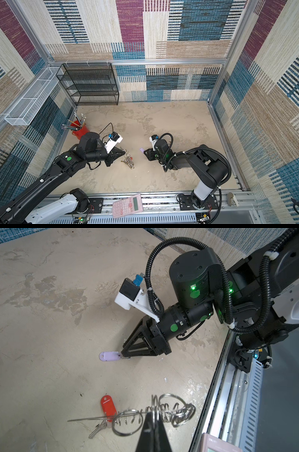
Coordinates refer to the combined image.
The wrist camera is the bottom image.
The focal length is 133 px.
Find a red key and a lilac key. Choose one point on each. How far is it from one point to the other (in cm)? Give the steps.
Red key: at (108, 406), depth ~ 27.0 cm
Lilac key: at (109, 356), depth ~ 31.5 cm
Gap across the image ~ 9.2 cm
Depth gap = 31.5 - 27.0 = 4.5 cm
Total distance = sqrt(gap across the image**2 + depth gap**2) = sqrt(9.2**2 + 4.5**2) = 10.2 cm
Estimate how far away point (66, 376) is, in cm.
27.6
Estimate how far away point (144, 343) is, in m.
0.286
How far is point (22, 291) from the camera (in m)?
0.333
